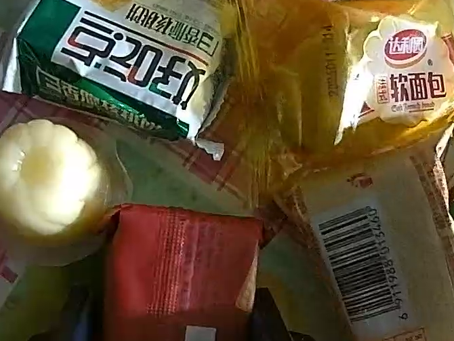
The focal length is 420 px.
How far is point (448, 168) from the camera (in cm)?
15.0
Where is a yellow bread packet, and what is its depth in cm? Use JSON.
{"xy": [343, 83], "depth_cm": 10.9}
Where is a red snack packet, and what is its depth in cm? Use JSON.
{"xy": [177, 270], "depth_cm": 10.8}
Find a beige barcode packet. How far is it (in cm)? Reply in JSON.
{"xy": [389, 242], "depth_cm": 10.9}
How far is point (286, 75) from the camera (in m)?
0.118
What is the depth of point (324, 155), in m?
0.116
